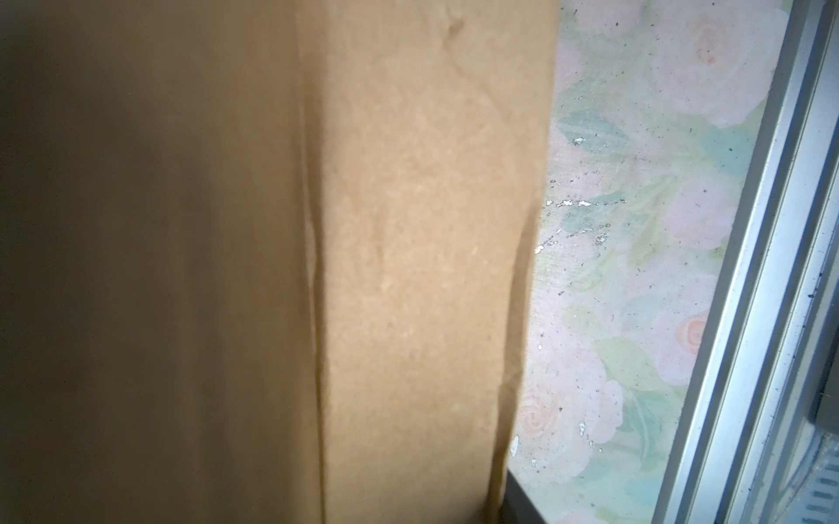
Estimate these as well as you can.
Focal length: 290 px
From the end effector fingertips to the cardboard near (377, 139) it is 9 cm.
